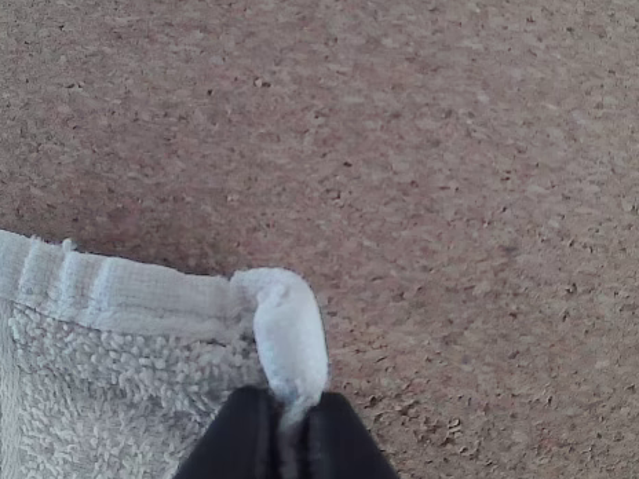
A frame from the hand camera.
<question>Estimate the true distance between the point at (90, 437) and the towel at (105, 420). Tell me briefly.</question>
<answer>About 0.5 cm.</answer>
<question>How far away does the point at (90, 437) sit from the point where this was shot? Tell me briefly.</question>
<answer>Depth: 11.1 cm.</answer>
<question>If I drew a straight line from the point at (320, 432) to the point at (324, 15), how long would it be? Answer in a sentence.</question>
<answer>They're about 6.0 cm apart.</answer>
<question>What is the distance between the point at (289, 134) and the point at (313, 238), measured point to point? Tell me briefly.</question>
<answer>About 1.5 cm.</answer>
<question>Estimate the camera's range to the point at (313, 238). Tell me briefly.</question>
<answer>Somewhere near 10.6 cm.</answer>
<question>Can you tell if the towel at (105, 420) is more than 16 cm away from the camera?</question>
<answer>No.</answer>
